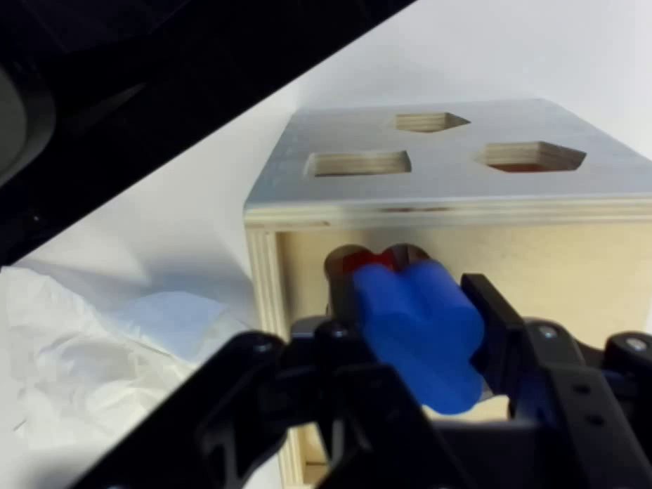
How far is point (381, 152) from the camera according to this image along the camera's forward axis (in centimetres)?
21.2

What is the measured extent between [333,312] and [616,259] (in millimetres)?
106

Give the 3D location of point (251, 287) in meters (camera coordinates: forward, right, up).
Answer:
(0.353, -0.051, -0.029)

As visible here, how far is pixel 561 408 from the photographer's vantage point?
9.2cm

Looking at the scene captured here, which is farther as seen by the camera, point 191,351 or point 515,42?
point 191,351

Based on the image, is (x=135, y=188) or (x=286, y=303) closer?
(x=286, y=303)

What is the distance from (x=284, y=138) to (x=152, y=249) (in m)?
0.15

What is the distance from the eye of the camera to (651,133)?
0.30 metres

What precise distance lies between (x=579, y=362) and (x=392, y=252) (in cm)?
8.1

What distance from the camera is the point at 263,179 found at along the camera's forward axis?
0.620ft

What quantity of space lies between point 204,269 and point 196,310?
0.03 metres

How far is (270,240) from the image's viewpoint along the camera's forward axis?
172 millimetres

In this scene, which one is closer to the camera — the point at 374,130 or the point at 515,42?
the point at 374,130

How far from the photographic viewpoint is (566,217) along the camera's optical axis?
0.17m

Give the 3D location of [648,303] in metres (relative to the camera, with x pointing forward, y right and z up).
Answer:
(0.186, 0.115, -0.021)

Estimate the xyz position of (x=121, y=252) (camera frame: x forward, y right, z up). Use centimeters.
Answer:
(34.6, -13.9, -0.5)

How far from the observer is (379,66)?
11.31 inches

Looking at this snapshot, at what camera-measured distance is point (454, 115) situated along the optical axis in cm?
26.4

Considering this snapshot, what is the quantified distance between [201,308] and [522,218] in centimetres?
22.7

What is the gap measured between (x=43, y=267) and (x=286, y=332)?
0.797 feet

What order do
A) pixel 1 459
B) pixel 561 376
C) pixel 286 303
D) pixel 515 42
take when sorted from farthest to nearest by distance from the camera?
pixel 1 459 > pixel 515 42 > pixel 286 303 > pixel 561 376

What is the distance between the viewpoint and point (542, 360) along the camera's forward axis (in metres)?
0.11

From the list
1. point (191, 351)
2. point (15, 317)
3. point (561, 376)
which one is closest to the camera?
point (561, 376)
